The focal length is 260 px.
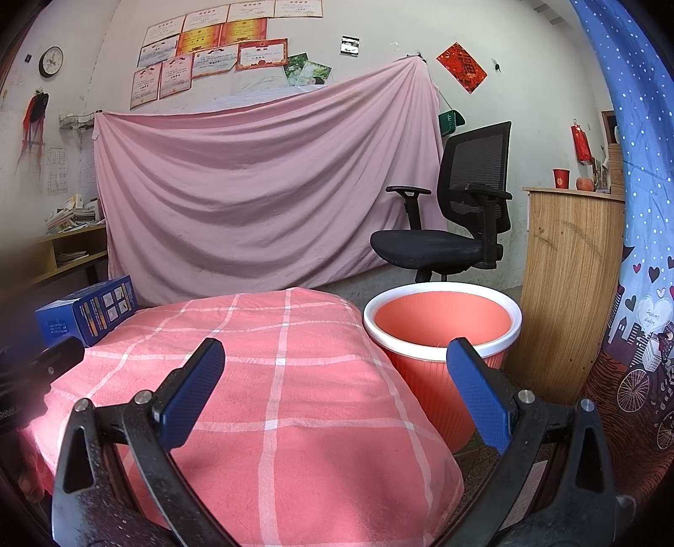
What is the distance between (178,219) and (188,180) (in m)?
0.19

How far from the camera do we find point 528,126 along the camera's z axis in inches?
52.63

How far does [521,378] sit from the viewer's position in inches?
28.91

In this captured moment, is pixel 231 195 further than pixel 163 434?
Yes

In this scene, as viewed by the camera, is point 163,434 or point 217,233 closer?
point 163,434

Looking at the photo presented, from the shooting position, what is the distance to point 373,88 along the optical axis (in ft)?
3.65

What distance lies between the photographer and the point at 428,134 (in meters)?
1.18

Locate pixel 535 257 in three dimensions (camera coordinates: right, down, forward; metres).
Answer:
(0.681, -0.037, 0.674)

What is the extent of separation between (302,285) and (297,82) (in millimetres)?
1061

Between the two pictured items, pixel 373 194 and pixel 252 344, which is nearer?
pixel 252 344

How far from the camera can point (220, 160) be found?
1.08 meters

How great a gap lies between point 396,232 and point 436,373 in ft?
2.85

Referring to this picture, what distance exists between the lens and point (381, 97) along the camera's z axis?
1.14 meters

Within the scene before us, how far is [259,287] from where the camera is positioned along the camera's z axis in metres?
1.22

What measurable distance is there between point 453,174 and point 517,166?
34.33 inches

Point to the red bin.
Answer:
(442,332)

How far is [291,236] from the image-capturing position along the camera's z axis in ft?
3.97

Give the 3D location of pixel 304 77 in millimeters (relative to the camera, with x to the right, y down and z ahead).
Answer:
(-146, -1001, 1079)
